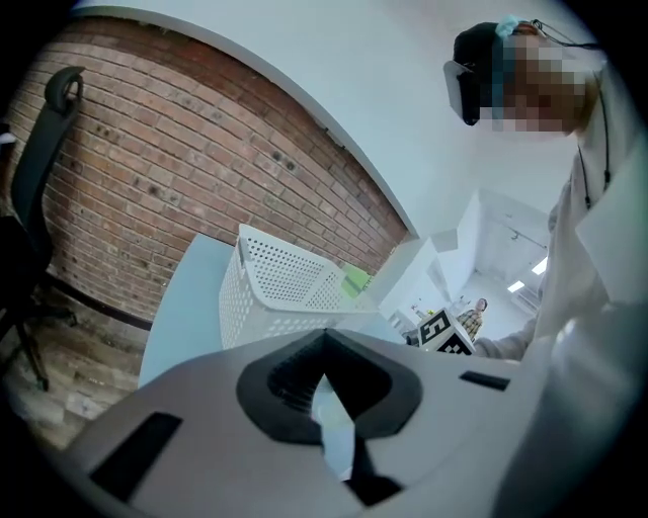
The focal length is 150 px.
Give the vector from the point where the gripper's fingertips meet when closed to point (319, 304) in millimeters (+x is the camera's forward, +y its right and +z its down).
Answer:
(423, -22, 119)

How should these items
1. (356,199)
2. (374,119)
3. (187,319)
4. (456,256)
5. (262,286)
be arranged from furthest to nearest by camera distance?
(456,256) → (356,199) → (374,119) → (262,286) → (187,319)

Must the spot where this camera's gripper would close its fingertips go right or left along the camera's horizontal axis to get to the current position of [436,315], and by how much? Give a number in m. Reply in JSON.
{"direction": "right", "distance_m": 0.177}

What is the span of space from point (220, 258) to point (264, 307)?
477mm

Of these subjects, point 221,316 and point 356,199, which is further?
point 356,199

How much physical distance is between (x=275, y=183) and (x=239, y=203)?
178 mm

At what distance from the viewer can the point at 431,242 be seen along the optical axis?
1141 mm

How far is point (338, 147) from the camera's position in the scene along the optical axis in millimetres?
643

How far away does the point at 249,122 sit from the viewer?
17.37 inches

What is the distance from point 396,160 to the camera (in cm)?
66.7

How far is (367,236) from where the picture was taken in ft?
3.339

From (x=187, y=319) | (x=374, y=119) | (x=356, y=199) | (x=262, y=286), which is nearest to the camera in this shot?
(x=187, y=319)

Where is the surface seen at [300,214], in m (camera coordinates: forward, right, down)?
(0.733, -0.114, -0.203)

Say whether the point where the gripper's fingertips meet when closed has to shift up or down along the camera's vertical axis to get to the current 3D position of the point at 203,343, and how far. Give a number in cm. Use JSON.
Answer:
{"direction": "down", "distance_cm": 12.1}

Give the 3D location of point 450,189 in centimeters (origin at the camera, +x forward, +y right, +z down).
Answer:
(100.6, 106.0, -55.8)

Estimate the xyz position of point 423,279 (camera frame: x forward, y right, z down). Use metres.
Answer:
(1.910, 1.405, 0.333)

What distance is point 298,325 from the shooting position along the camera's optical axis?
0.690ft

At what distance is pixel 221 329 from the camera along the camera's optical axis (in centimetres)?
28.2

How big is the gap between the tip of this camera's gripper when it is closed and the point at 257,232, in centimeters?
32.0

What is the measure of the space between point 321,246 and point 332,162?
0.453 metres

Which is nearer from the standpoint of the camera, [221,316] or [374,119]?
[221,316]

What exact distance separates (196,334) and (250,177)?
57.5 centimetres

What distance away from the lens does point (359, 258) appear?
109.4cm

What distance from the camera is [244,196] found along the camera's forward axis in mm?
576

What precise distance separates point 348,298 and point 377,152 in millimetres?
648

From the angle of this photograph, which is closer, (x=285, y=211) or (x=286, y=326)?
(x=286, y=326)

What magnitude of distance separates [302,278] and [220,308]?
266mm
